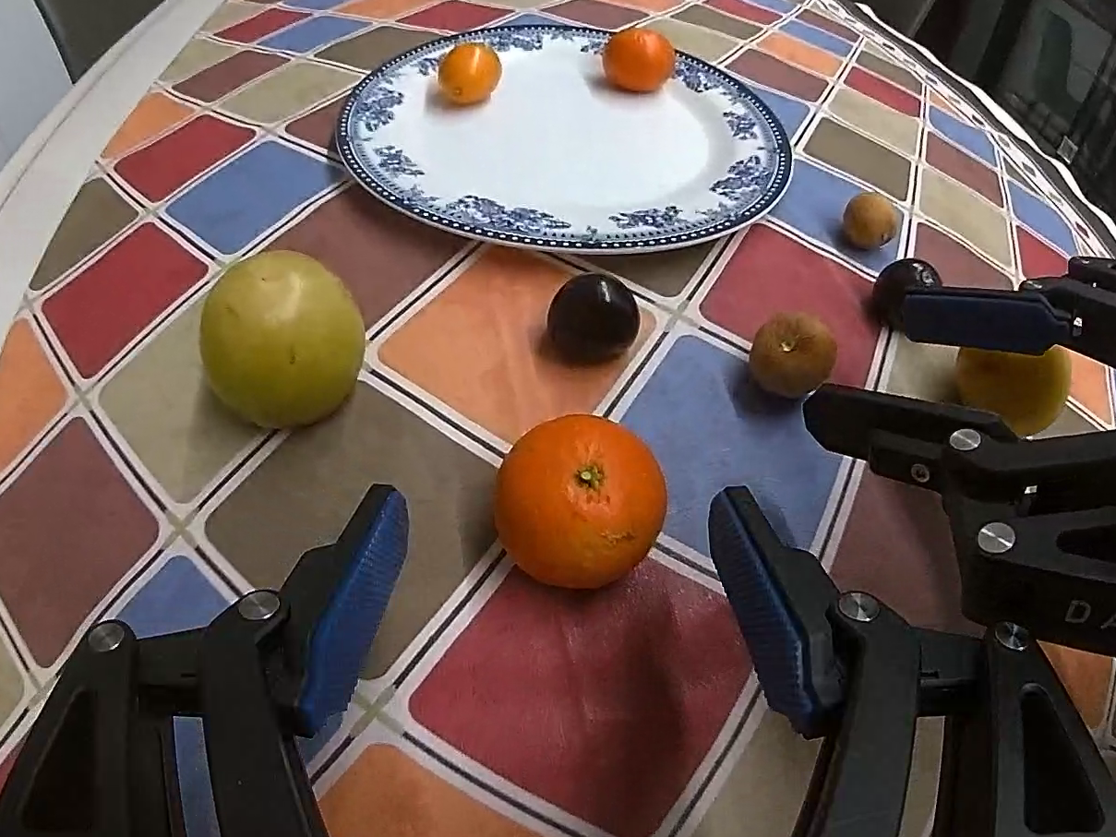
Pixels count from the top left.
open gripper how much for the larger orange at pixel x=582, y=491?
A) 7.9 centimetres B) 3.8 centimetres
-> B) 3.8 centimetres
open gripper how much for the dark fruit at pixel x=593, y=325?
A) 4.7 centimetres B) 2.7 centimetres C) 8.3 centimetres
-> B) 2.7 centimetres
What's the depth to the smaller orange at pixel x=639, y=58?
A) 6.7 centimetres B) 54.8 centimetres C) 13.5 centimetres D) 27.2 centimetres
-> D) 27.2 centimetres
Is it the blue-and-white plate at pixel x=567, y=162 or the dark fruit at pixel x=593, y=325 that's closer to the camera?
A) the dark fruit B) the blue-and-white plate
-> A) the dark fruit
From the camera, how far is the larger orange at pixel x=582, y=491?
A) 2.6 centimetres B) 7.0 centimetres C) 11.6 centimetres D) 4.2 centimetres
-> C) 11.6 centimetres
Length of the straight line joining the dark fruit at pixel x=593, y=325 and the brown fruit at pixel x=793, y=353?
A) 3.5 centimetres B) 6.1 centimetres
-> B) 6.1 centimetres
